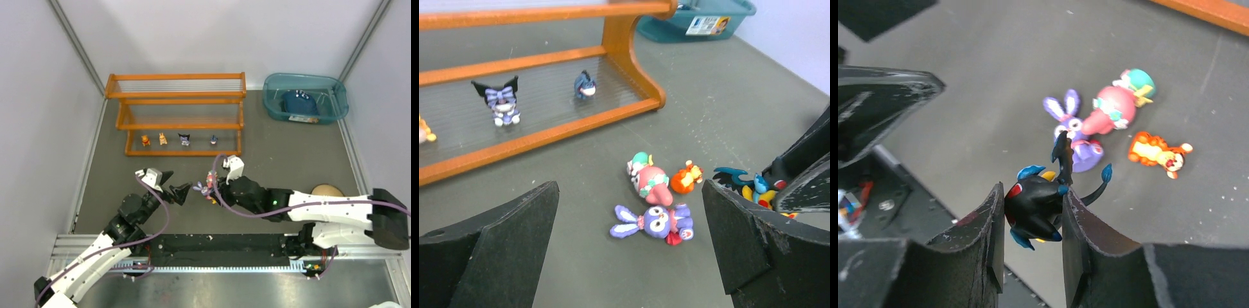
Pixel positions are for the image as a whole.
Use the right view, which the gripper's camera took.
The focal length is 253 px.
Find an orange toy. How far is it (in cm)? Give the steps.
Pixel: (1156, 151)
Opposite edges: (1132, 140), (1183, 163)
Apparent size = sqrt((1183 - 1132)^2 + (163 - 140)^2) = 56 px
True size ≈ 4.8 cm
Depth = focal length * true size / apparent size = 253 * 4.8 / 56 = 21.7 cm
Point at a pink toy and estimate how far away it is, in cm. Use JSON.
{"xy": [1117, 106], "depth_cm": 22.5}
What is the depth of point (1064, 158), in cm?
15.8
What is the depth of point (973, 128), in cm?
32.1
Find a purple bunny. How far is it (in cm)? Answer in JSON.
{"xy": [1072, 130], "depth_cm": 24.6}
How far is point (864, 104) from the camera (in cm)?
13.6
